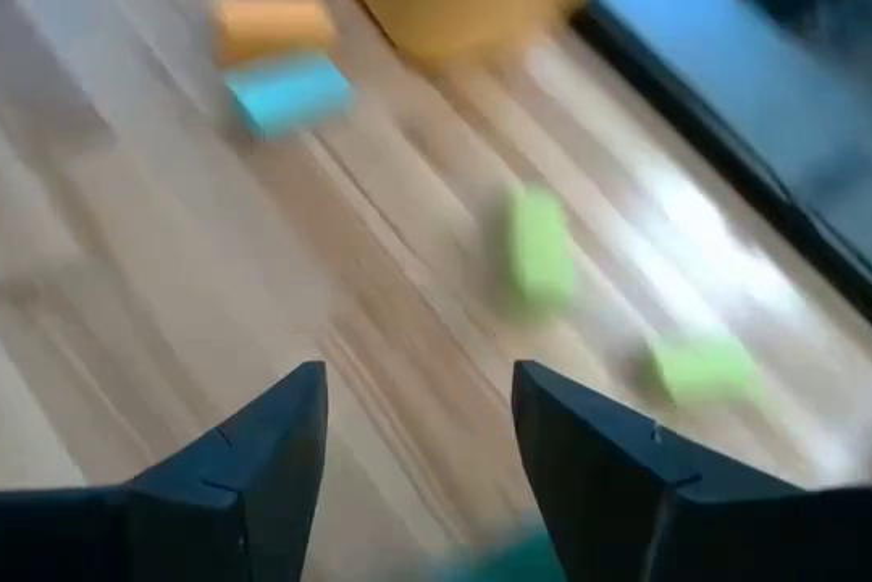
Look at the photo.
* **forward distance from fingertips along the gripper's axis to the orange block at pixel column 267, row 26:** 212mm
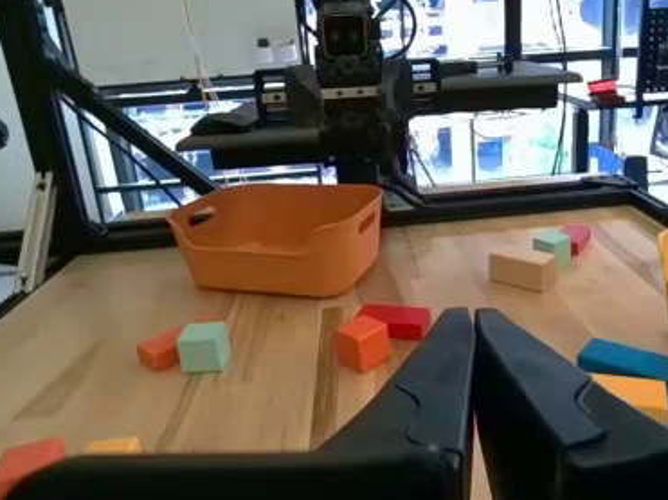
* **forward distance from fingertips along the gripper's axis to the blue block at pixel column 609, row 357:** 241mm
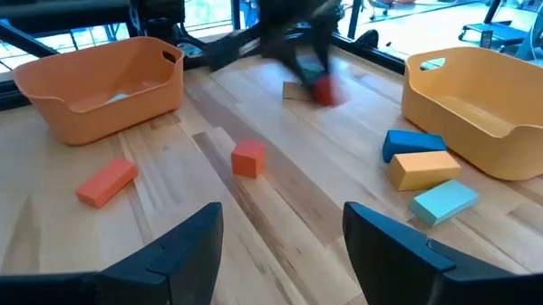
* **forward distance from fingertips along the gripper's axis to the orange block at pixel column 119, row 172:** 204mm
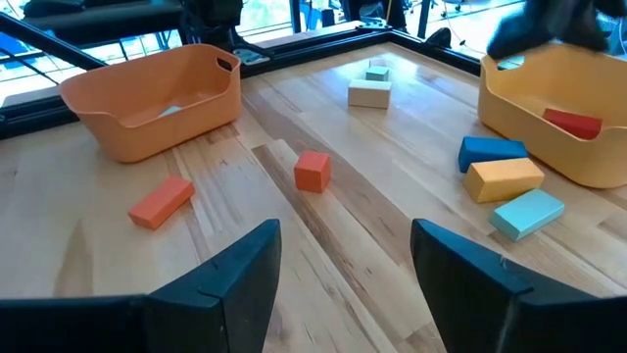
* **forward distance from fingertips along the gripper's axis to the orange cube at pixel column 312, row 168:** 208mm
